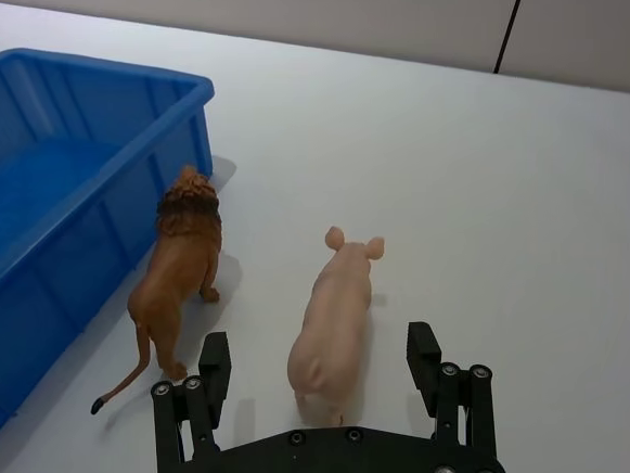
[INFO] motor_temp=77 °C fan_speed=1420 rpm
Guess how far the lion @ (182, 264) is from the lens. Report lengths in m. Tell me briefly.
Depth: 0.206 m.
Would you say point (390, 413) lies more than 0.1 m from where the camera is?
Yes
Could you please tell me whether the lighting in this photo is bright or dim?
Fairly dim and soft
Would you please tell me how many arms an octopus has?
Eight arms
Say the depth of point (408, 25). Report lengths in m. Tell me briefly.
0.451 m from the camera.
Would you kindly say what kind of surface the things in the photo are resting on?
A plain white surface
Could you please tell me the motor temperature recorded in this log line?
77 °C
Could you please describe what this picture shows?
A black gripper is positioned around a pink toy pig, with a toy lion standing to its left beside a blue plastic bin.
